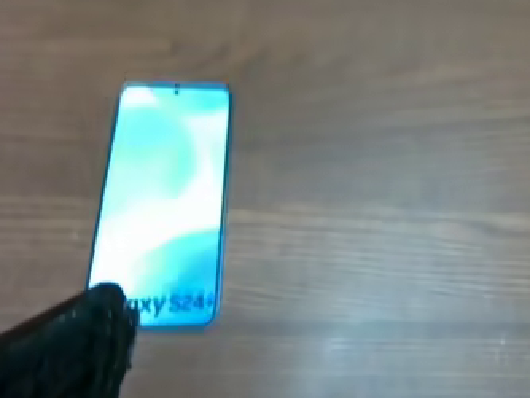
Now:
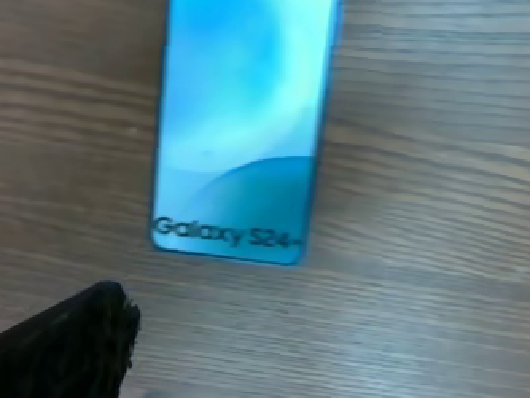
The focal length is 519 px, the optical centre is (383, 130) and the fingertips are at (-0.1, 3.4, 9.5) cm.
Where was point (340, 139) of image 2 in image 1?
[241, 220]
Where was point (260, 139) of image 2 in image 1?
[177, 221]
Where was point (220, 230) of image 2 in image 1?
[144, 301]
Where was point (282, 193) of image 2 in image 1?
[195, 262]
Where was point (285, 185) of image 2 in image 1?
[198, 255]
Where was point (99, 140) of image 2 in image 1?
[45, 247]
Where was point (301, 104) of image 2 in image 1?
[208, 194]
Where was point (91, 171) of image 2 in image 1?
[35, 273]
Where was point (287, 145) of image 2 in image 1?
[198, 223]
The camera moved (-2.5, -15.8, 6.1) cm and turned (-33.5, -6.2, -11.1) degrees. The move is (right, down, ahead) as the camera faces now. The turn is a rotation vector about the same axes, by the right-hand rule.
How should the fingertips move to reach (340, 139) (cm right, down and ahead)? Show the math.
In image 1: (241, 220)
Lens distortion: small
Corrected for the turn = (241, 220) rotated by (33.5, 6.2, 11.1) degrees = (307, -121)
Parallax in y = -121 - 139 = -260 px
Pixels from centre = -121 - 130 = -251 px
Depth = (focal length * move down - pixels from centre * move ahead) / parallax = (519 * (-15.8) - (-251) * 6.1) / (-260) = (-8200.2 - (-1531.1)) / (-260) = -6669.1 / (-260) = 25.7 cm
Right of the camera = (x - centre x) * depth / focal length = (340 - 383) * 25.7 / 519 = -2.1 cm
Down from the camera = (y - centre y) * depth / focal length = (139 - 130) * 25.7 / 519 = 0.4 cm
Offset = (right, down, depth) - fingertips = (-2.1, 0.4, 25.7) - (-0.1, 3.4, 9.5) = (-2.0, -3.0, 16.2) cm
Between the fingers? no
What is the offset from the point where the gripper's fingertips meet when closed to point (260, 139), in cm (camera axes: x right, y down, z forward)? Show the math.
In image 1: (177, 221)
Lens distortion: small
Corrected for the turn = (177, 221) rotated by (33.5, 6.2, 11.1) degrees = (241, -133)
Parallax in y = -133 - 139 = -272 px
Pixels from centre = -133 - 130 = -263 px
Depth = (focal length * move down - pixels from centre * move ahead) / parallax = (519 * (-15.8) - (-263) * 6.1) / (-272) = (-8200.2 - (-1604.3)) / (-272) = -6595.9 / (-272) = 24.2 cm
Right of the camera = (x - centre x) * depth / focal length = (260 - 383) * 24.2 / 519 = -5.7 cm
Down from the camera = (y - centre y) * depth / focal length = (139 - 130) * 24.2 / 519 = 0.4 cm
Offset = (right, down, depth) - fingertips = (-5.7, 0.4, 24.2) - (-0.1, 3.4, 9.5) = (-5.6, -3.0, 14.7) cm
Between the fingers? no
